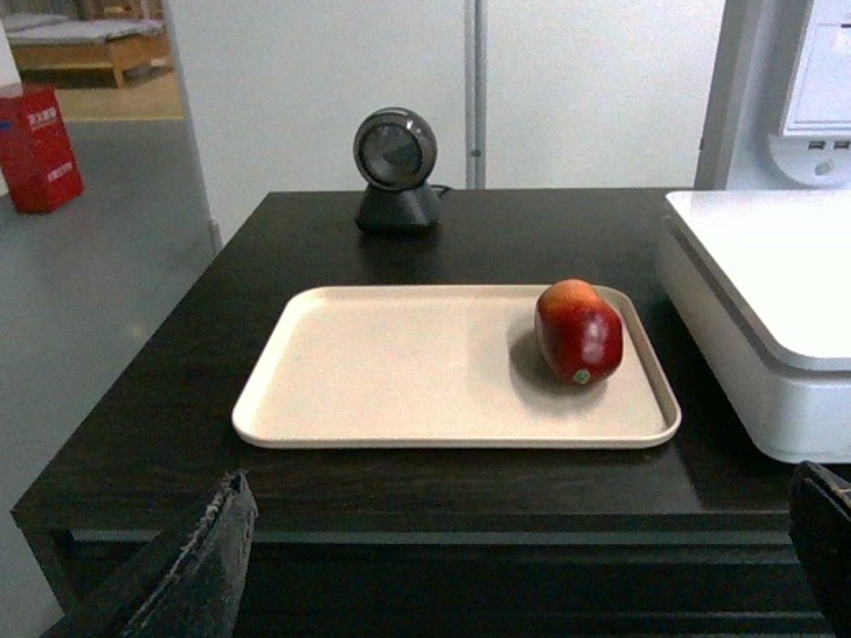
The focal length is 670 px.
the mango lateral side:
Right
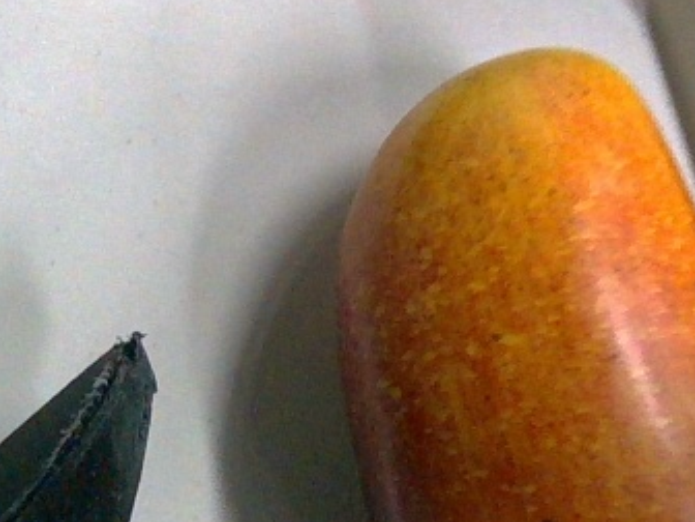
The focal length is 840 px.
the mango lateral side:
Right
